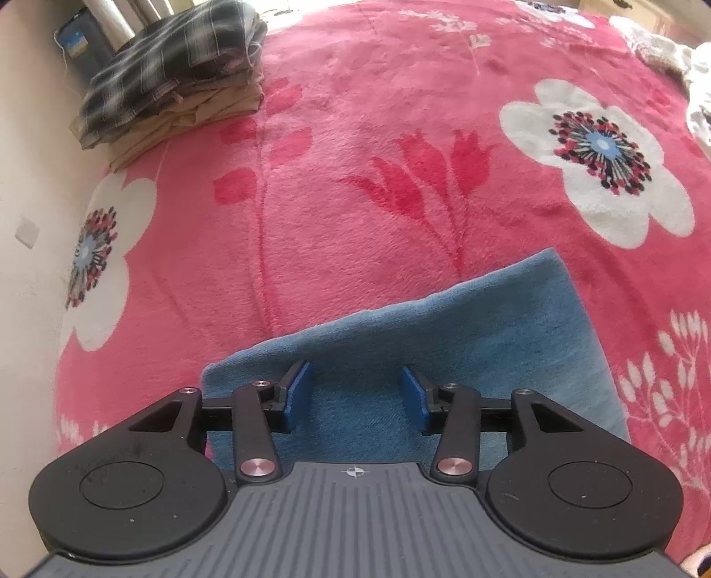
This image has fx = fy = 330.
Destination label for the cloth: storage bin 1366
**Estimate how far from the lens point (154,189) is.**
The depth of point (154,189) is 29.1cm.

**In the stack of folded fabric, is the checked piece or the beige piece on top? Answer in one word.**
Checked

**What depth would a depth sensor at the camera report for the folded blue cloth near (449,356)?**
Relative to the camera, the folded blue cloth near (449,356) sits at a depth of 14.3cm.

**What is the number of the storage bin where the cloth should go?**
The cloth should go in storage bin 1366.

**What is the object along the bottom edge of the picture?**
A robot gripper

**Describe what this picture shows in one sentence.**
A black and grey gripper is over a plain blue cloth lying on a pink flowered cover, with a stack of folded fabric at the upper left.

**camera distance: the pink flowered blanket near (355,156) less than point (146,138)?**
Yes.

